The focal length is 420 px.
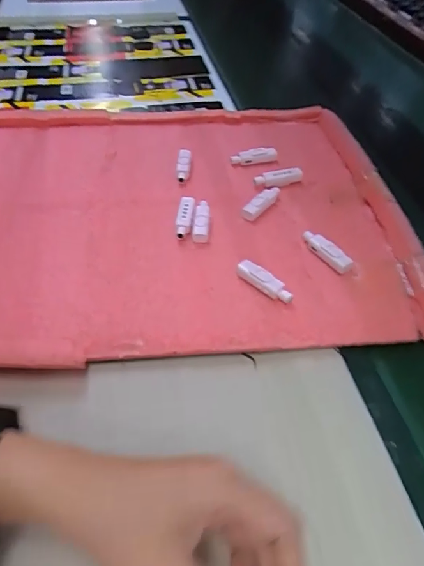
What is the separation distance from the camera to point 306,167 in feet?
1.678

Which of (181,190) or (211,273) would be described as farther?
(181,190)

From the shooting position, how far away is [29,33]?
0.846 metres

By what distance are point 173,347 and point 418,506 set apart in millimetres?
203

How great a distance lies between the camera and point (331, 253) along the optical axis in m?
0.390

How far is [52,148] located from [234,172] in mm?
230

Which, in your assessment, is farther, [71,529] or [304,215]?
[304,215]

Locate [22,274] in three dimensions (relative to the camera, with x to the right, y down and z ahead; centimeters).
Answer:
(-17.4, -0.8, 38.2)

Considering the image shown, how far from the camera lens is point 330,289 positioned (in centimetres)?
37.4

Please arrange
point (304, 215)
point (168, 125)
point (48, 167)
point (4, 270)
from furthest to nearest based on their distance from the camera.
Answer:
point (168, 125)
point (48, 167)
point (304, 215)
point (4, 270)

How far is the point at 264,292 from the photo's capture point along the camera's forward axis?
0.366 meters

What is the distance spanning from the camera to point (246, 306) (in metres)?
0.364

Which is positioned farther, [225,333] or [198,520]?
[225,333]

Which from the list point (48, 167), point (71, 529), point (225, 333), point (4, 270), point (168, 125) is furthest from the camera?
point (168, 125)

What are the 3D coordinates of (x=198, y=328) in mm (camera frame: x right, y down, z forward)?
(-11, 38, 346)

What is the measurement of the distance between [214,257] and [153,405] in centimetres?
14.8

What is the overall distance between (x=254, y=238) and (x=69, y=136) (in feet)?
0.971

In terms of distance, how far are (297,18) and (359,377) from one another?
1582 millimetres

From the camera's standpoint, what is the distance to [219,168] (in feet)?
1.619

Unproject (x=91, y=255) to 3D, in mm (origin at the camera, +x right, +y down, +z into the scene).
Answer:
(-116, -26, 404)

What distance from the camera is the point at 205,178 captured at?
47.5cm

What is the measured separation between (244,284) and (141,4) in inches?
37.60

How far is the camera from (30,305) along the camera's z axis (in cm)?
35.9
